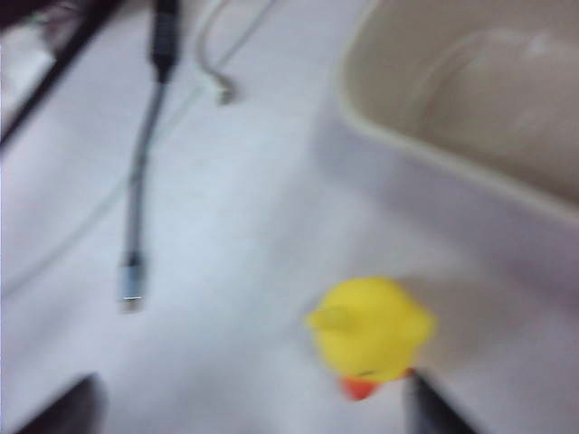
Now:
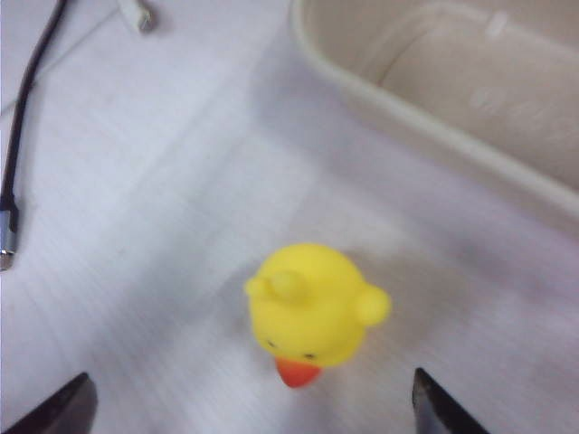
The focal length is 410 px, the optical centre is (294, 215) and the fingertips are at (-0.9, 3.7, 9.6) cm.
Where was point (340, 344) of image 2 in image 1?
[389, 363]
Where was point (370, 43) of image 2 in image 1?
[413, 82]
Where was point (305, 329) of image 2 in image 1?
[356, 352]
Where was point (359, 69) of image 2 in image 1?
[401, 112]
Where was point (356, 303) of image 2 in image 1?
[401, 328]
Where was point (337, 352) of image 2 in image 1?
[388, 369]
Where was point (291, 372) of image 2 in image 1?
[352, 388]
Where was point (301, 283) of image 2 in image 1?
[348, 317]
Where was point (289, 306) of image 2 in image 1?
[343, 335]
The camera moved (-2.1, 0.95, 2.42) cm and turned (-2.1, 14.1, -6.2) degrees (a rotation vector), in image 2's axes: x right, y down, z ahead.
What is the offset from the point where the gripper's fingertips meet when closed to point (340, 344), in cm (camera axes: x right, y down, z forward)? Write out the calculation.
Match in image 1: (389, 363)
Lens distortion: small
Without the rotation = (389, 363) rotated by (2.1, -14.1, 6.2) degrees = (271, 347)
Parallax in x = 271 - 340 = -69 px
Pixels from centre = 271 - 294 = -23 px
Depth = (focal length · move right - pixels from centre · move ahead) / parallax = (410 · (-2.1) - (-23) · 2.42) / (-69) = (-861 - (-55.66)) / (-69) = -805.34 / (-69) = 11.7 cm
Right of the camera = (x - centre x) · depth / focal length = (340 - 294) · 11.7 / 410 = 1.3 cm
Down from the camera = (y - centre y) · depth / focal length = (344 - 215) · 11.7 / 410 = 3.7 cm
From the fingertips = (right, down, depth) - fingertips = (1.3, 3.7, 11.7) - (-0.9, 3.7, 9.6) = (2.2, 0.0, 2.1) cm
Would the fingertips close on that exact spot? no
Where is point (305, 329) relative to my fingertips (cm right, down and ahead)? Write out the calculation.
Match in image 1: (356, 352)
Lens distortion: small
Without the rotation = (356, 352) rotated by (2.1, -14.1, 6.2) degrees = (240, 336)
Parallax in x = 240 - 305 = -65 px
Pixels from centre = 240 - 294 = -54 px
Depth = (focal length · move right - pixels from centre · move ahead) / parallax = (410 · (-2.1) - (-54) · 2.42) / (-65) = (-861 - (-130.68)) / (-65) = -730.32 / (-65) = 11.2 cm
Right of the camera = (x - centre x) · depth / focal length = (305 - 294) · 11.2 / 410 = 0.3 cm
Down from the camera = (y - centre y) · depth / focal length = (329 - 215) · 11.2 / 410 = 3.1 cm
From the fingertips = (right, down, depth) - fingertips = (0.3, 3.1, 11.2) - (-0.9, 3.7, 9.6) = (1.2, -0.6, 1.6) cm
Would the fingertips close on that exact spot? no
